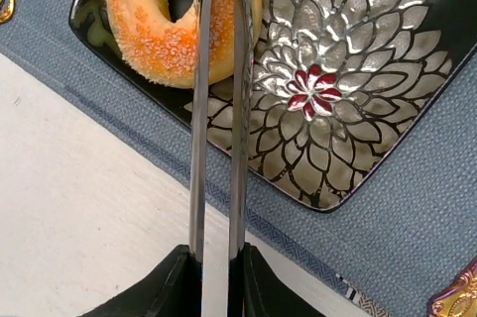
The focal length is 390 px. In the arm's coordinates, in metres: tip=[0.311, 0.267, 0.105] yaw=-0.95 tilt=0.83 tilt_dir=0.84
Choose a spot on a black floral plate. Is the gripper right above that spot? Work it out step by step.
Black floral plate: at (362, 45)
Spot straight below the gripper: (256, 228)
Error right in the picture ≈ 0.057 m
Error up in the picture ≈ 0.101 m
Picture right, in the arm's axes = (cos(yaw), sin(yaw)) = (cos(-0.95), sin(-0.95)) = (0.582, -0.813)
Picture up, in the arm's axes = (-sin(yaw), cos(yaw)) = (0.813, 0.582)
Move = error right × picture right + error up × picture up = 0.057 × (0.582, -0.813) + 0.101 × (0.813, 0.582) = (0.115, 0.012) m
New position = tip + move = (0.311, 0.267) + (0.115, 0.012) = (0.426, 0.279) m
Length of the move = √(0.115² + 0.012²) = 0.116 m
Lined up (within 0.02 m)? 0.116 ≥ 0.02, so no
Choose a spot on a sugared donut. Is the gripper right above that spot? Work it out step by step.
Sugared donut: at (157, 45)
Spot straight below the gripper: (256, 228)
Error right in the picture ≈ -0.043 m
Error up in the picture ≈ 0.096 m
Picture right, in the arm's axes = (cos(yaw), sin(yaw)) = (cos(-0.95), sin(-0.95)) = (0.582, -0.813)
Picture up, in the arm's axes = (-sin(yaw), cos(yaw)) = (0.813, 0.582)
Move = error right × picture right + error up × picture up = -0.043 × (0.582, -0.813) + 0.096 × (0.813, 0.582) = (0.053, 0.091) m
New position = tip + move = (0.311, 0.267) + (0.053, 0.091) = (0.364, 0.358) m
Length of the move = √(0.053² + 0.091²) = 0.105 m
Lined up (within 0.02 m)? 0.105 ≥ 0.02, so no
